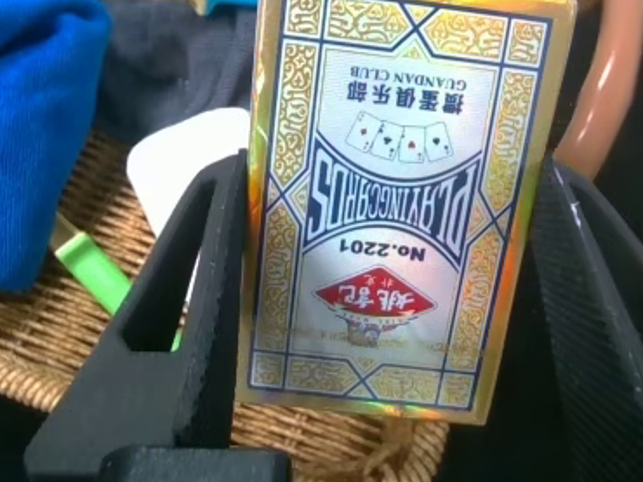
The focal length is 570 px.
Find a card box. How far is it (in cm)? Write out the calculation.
Pixel: (391, 188)
Endpoints: (250, 179), (530, 206)
Apparent span = √((530 − 250)² + (206 − 179)²) = 281 px
Physical span ≈ 6.2 cm
Distance from the camera = focal length × physical span / apparent span = 570 × 6.2 / 281 = 12.6 cm
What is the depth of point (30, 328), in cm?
22.0
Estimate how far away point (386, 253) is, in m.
0.128
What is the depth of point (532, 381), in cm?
23.8
